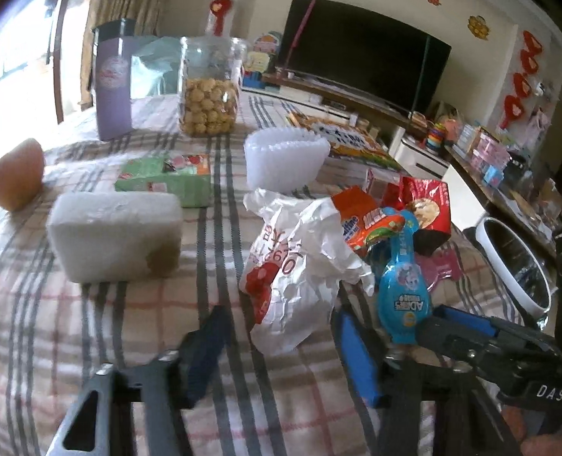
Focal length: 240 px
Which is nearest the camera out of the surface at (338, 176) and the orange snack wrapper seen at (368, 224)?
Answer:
The orange snack wrapper seen at (368, 224), by the look of it.
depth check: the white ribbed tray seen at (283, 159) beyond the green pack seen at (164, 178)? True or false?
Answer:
true
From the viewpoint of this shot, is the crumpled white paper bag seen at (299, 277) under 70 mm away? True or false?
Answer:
false
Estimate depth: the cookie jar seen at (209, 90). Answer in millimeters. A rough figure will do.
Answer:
The cookie jar seen at (209, 90) sits about 291 mm away.
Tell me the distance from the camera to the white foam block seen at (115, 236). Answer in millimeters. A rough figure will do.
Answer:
Somewhere near 111 mm.
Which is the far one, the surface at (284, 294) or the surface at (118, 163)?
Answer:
The more distant is the surface at (118, 163).
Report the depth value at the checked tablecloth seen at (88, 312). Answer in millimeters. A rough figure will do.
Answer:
It's about 109 mm away.
